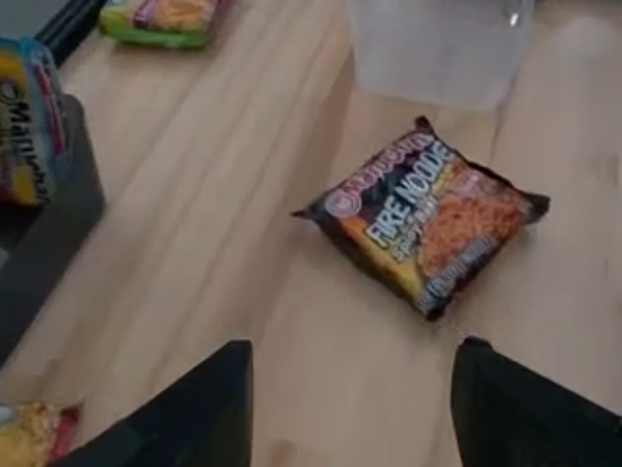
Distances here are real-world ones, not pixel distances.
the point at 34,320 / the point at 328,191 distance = 8.2 inches
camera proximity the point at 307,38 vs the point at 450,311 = the point at 450,311
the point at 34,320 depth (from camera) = 15.8 inches
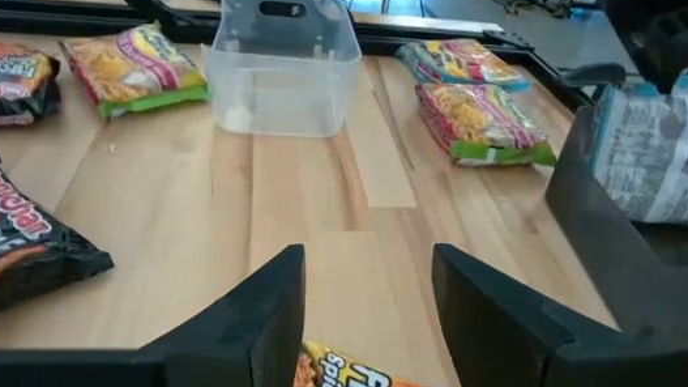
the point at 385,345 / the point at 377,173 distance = 6.6 inches
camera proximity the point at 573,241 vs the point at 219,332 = the point at 219,332
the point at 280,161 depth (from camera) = 14.7 inches
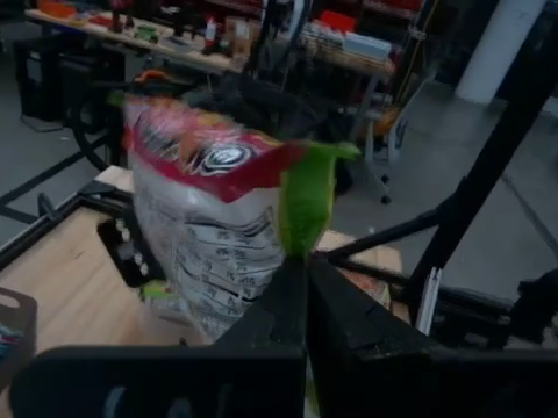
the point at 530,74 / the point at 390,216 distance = 96.4 inches
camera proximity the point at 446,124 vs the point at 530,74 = the point at 530,74
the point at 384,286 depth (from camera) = 31.1 inches
